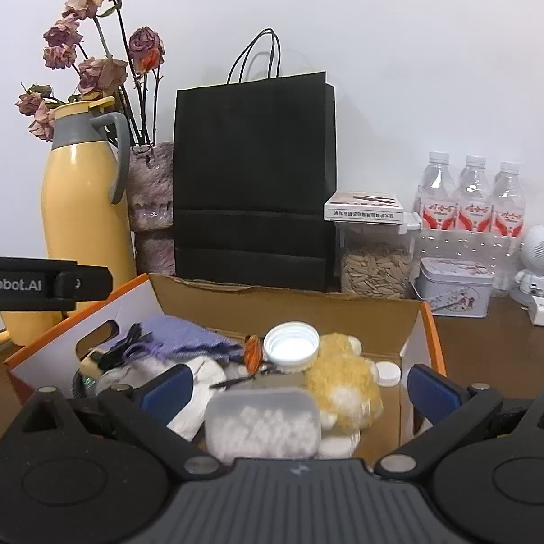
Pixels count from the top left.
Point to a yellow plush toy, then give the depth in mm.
x=343, y=389, 214 mm
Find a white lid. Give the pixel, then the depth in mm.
x=291, y=344, 243 mm
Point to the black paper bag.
x=253, y=182
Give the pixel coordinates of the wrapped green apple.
I can't find the wrapped green apple in this picture.
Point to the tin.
x=456, y=283
